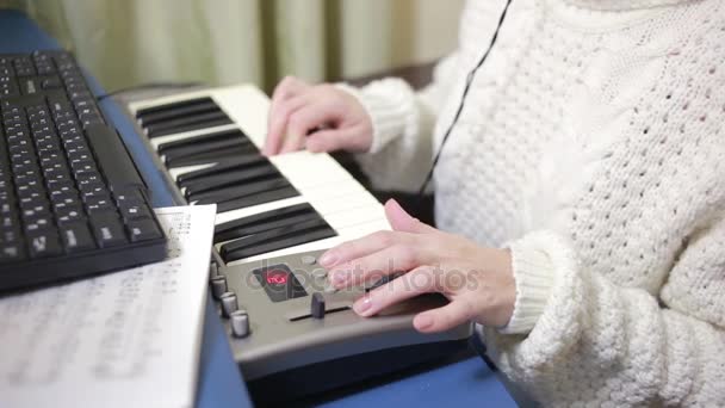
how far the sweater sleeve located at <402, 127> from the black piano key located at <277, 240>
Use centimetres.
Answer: 33.3 cm.
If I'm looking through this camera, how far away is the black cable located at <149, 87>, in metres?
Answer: 1.166 m.
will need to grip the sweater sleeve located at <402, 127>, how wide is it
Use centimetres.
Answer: 16.1 cm.
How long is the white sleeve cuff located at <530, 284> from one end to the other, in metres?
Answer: 0.075 m.
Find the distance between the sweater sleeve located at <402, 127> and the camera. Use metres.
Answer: 1.114 m.
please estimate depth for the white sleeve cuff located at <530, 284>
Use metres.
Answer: 0.774 m.
